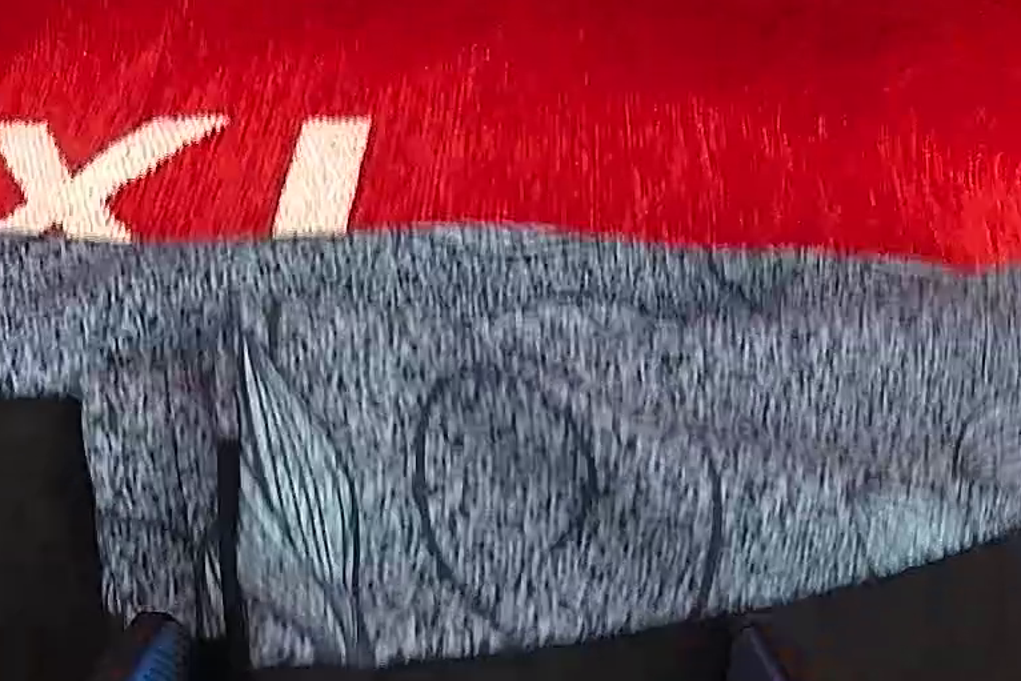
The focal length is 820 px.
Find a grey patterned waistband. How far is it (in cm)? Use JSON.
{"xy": [500, 437], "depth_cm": 13.0}
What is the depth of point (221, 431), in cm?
12.4
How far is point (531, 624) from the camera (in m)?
0.13
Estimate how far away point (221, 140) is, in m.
0.17
